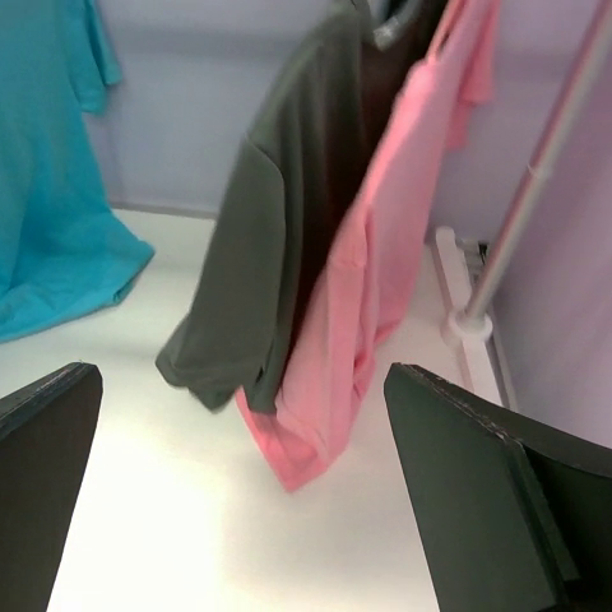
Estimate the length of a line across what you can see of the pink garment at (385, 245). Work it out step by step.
True size ≈ 49.6 cm
Edges: (269, 462), (494, 44)
Size in the image = √((494 - 269)² + (462 - 44)²) = 475 px
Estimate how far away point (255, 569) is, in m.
0.466
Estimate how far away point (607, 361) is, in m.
0.482
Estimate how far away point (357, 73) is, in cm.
33.3
